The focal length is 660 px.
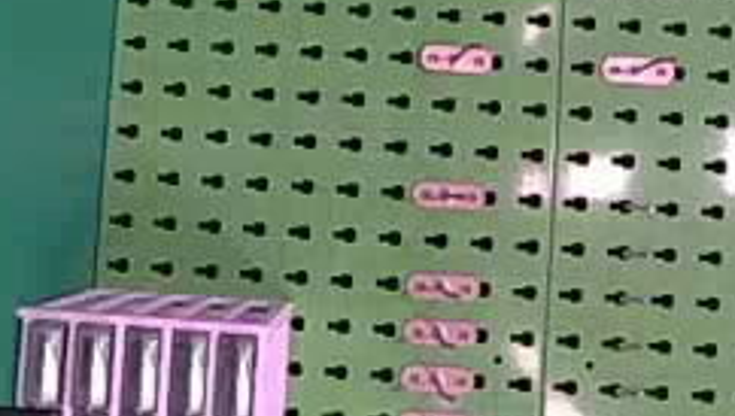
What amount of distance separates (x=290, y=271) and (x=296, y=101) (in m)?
0.187

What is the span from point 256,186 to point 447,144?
0.724ft

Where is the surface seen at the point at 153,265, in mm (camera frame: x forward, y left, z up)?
(734, 239, -64)

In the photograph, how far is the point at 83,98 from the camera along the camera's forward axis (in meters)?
0.661

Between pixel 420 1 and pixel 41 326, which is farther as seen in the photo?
pixel 420 1

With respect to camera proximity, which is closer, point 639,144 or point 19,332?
point 19,332

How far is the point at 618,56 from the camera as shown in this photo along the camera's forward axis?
712 mm

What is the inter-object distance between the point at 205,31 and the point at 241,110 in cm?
9.8

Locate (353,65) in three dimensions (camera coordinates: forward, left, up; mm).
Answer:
(716, 15, 158)

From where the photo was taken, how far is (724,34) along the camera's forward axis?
0.724 metres

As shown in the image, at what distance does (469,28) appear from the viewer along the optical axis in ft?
2.347

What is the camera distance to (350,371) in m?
0.720

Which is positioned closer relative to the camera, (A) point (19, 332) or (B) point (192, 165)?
(A) point (19, 332)

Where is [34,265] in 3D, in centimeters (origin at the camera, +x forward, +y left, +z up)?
(59.3, 30.2, -5.2)

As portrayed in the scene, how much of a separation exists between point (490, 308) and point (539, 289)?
0.184 ft

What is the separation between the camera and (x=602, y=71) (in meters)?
0.712

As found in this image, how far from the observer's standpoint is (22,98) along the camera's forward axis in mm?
547

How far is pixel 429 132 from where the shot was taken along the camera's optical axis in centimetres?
71.7

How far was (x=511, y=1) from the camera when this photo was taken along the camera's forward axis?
713 mm

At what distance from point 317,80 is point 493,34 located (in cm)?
20.0

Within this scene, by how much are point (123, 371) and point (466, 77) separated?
45.2cm
